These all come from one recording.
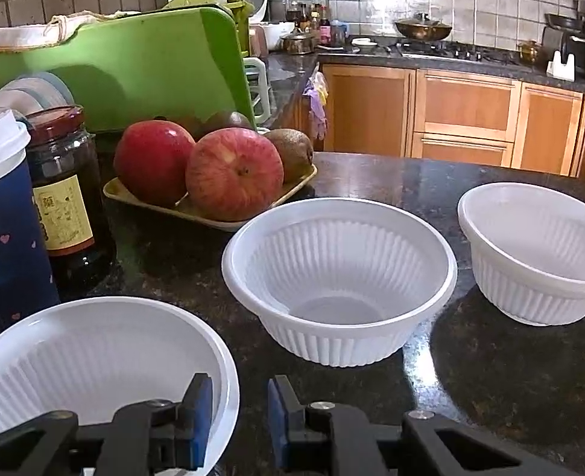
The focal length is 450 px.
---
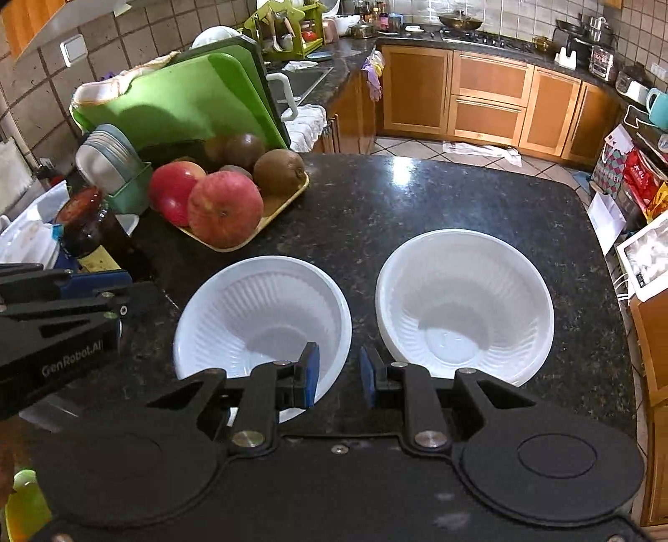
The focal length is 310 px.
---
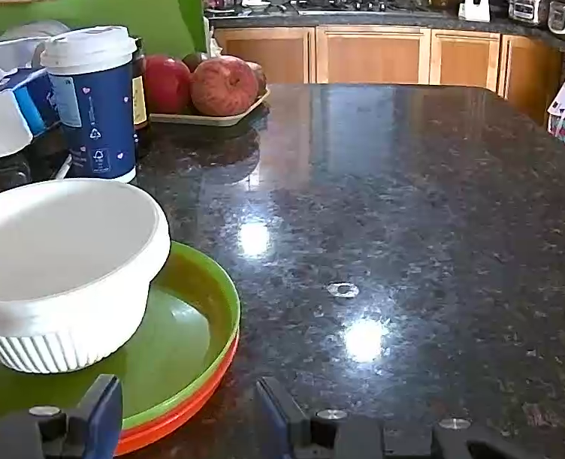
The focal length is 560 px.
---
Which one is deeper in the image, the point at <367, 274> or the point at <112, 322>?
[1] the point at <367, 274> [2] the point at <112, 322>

1

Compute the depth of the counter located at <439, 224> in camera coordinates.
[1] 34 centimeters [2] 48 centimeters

2

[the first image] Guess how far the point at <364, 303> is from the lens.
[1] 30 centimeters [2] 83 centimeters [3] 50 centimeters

1

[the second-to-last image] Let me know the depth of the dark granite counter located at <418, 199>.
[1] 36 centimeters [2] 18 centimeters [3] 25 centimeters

1

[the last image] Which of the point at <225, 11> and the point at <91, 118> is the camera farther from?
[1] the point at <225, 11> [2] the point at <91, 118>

1

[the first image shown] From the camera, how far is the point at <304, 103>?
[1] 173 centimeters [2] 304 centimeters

1

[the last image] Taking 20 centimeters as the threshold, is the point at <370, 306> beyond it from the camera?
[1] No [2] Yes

2

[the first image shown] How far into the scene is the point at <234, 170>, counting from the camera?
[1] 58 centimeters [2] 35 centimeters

2

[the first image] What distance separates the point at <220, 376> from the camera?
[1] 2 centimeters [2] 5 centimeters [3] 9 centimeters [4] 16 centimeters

4

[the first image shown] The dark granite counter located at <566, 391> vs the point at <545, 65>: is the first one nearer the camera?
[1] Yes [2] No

1

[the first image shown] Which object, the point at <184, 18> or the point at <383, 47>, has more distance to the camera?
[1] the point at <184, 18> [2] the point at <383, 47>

2

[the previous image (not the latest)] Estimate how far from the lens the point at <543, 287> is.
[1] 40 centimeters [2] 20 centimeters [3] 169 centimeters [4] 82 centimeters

2

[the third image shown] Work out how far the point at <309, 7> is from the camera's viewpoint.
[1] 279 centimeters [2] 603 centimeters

1

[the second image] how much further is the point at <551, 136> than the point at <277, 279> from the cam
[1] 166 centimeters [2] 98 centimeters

1

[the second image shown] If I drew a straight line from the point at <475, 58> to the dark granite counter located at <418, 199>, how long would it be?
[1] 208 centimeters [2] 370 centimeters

1

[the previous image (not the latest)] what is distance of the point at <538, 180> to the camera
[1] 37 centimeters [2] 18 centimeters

1

